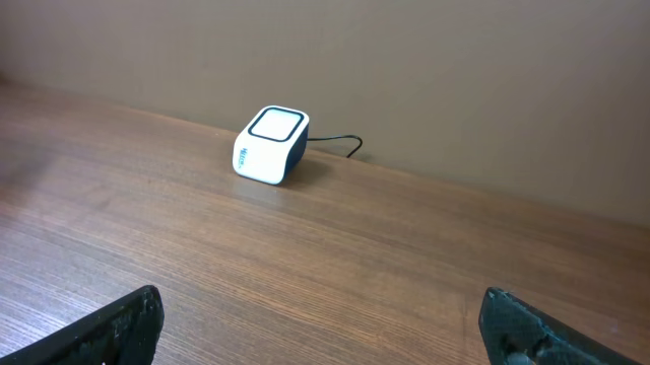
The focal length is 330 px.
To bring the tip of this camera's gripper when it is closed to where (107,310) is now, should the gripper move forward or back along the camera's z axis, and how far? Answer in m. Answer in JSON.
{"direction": "back", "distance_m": 0.020}

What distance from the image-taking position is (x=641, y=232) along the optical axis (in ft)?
1.701

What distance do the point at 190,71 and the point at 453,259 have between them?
606mm

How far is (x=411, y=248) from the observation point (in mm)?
413

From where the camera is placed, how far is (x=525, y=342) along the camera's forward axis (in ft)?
0.243

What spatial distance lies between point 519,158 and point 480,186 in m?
0.078

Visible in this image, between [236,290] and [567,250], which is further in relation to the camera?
[567,250]

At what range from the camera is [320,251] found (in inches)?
15.27

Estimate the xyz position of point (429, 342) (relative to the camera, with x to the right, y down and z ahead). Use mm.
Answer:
(97, 145, 295)

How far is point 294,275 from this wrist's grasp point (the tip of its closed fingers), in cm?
26.4

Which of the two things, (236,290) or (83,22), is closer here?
(236,290)

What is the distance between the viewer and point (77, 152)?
52.9 centimetres

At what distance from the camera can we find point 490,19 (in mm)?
487

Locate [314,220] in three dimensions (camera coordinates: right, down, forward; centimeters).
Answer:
(-1.0, 5.2, 44.1)

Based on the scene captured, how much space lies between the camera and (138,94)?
29.22 inches

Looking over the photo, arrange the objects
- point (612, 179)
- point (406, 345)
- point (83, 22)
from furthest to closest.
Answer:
point (83, 22) > point (612, 179) > point (406, 345)

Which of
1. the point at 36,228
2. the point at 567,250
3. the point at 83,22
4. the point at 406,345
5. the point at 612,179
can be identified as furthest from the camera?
the point at 83,22

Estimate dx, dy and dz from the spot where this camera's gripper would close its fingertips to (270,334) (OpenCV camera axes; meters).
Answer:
(-0.044, 0.097, 0.188)

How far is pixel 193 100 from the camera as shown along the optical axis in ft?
2.318

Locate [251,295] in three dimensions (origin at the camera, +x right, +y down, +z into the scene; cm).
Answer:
(-6.8, 11.0, 31.8)

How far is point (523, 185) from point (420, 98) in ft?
0.774

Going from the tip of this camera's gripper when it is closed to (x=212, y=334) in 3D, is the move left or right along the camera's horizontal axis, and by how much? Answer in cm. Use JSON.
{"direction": "left", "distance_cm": 9.2}

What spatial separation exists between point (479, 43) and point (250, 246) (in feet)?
1.484

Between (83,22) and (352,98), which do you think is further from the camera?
(83,22)

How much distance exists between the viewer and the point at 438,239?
438mm

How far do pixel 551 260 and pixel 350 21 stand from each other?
1.520ft

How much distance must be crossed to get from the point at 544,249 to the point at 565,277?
0.053 m
